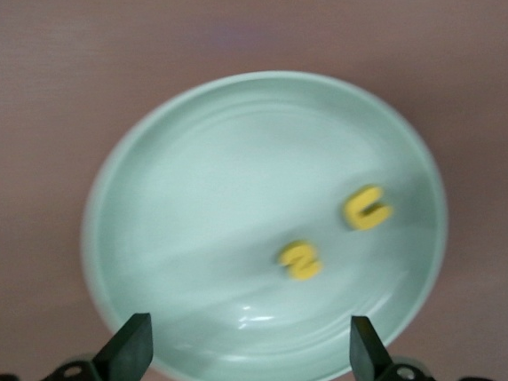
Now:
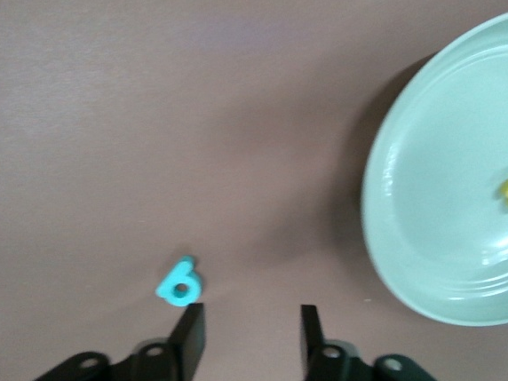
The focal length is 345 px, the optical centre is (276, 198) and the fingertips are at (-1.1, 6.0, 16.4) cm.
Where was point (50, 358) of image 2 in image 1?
out of view
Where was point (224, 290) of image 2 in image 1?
out of view
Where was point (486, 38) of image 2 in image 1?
[242, 96]
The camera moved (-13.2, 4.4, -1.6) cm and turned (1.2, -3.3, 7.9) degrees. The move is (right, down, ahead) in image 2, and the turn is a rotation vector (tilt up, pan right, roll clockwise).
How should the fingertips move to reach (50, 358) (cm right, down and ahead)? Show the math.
Same point in image 1: out of view, so can't triangulate
Estimated depth: about 23.7 cm
Right of the camera: about -15.8 cm
Down from the camera: about 11.1 cm
Offset = (right, down, depth) - fingertips = (-15.8, 11.1, 23.7) - (-1.1, 6.0, 16.4) = (-14.7, 5.1, 7.3) cm
Between the fingers? no
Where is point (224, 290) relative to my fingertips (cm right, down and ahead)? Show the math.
Same point in image 1: out of view, so can't triangulate
Estimated depth: about 23.6 cm
Right of the camera = (x - centre x) * depth / focal length = (224 - 276) * 23.6 / 345 = -3.6 cm
Down from the camera = (y - centre y) * depth / focal length = (290 - 198) * 23.6 / 345 = 6.3 cm
Offset = (right, down, depth) - fingertips = (-3.6, 6.3, 23.6) - (-1.1, 6.0, 16.4) = (-2.5, 0.3, 7.2) cm
Between the fingers? no
